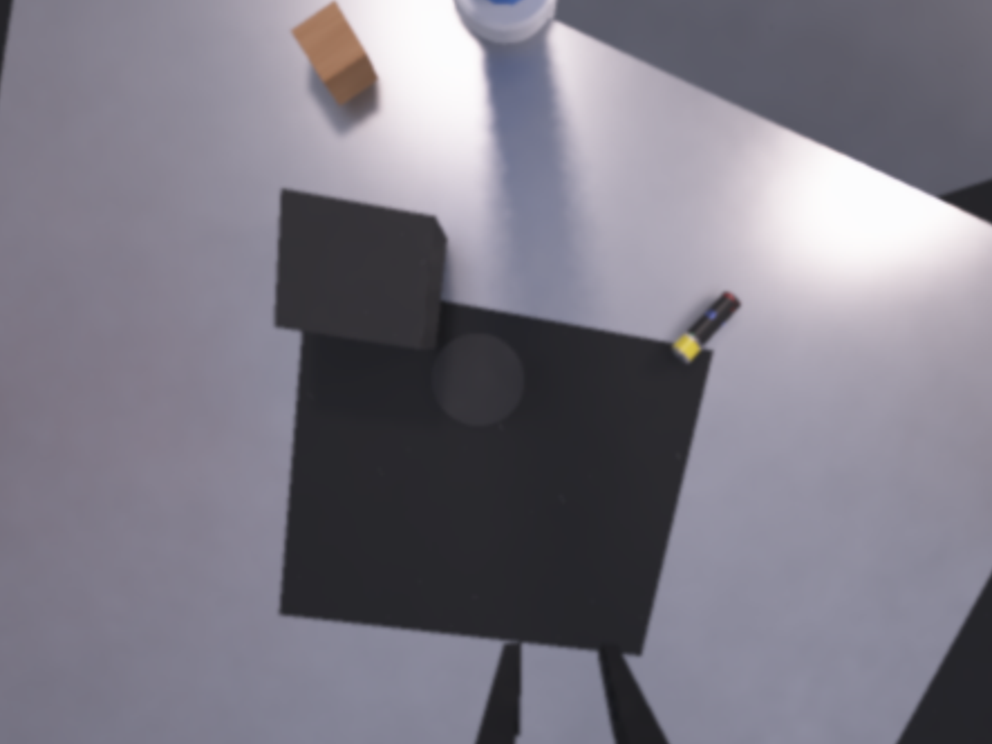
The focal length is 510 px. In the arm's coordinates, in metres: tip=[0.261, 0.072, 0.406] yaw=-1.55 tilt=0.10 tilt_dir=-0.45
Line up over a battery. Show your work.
Battery: at (706, 326)
Spot straight below the gripper: (518, 421)
Offset right in the image ≈ 0.169 m
Offset up in the image ≈ 0.095 m
Image right, in the arm's axes = (cos(yaw), sin(yaw)) = (cos(-1.55), sin(-1.55)) = (0.021, -1.000)
Image up, in the arm's axes = (-sin(yaw), cos(yaw)) = (1.000, 0.021)
Move = offset right × image right + offset up × image up = 0.169 × (0.021, -1.000) + 0.095 × (1.000, 0.021) = (0.099, -0.167) m
Goal = tip + move = (0.261, 0.072) + (0.099, -0.167) = (0.360, -0.095) m
Distance to move = √(0.099² + (-0.167)²) = 0.194 m
Already lined up (within 0.02 m)? 0.194 ≥ 0.02, so no
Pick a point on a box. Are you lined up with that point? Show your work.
Box: at (359, 270)
Spot straight below the gripper: (518, 421)
Offset right in the image ≈ -0.120 m
Offset up in the image ≈ 0.125 m
Image right, in the arm's axes = (cos(yaw), sin(yaw)) = (cos(-1.55), sin(-1.55)) = (0.021, -1.000)
Image up, in the arm's axes = (-sin(yaw), cos(yaw)) = (1.000, 0.021)
Move = offset right × image right + offset up × image up = -0.120 × (0.021, -1.000) + 0.125 × (1.000, 0.021) = (0.122, 0.123) m
Goal = tip + move = (0.261, 0.072) + (0.122, 0.123) = (0.383, 0.195) m
Distance to move = √(0.122² + 0.123²) = 0.173 m
Lined up (within 0.02 m)? 0.173 ≥ 0.02, so no
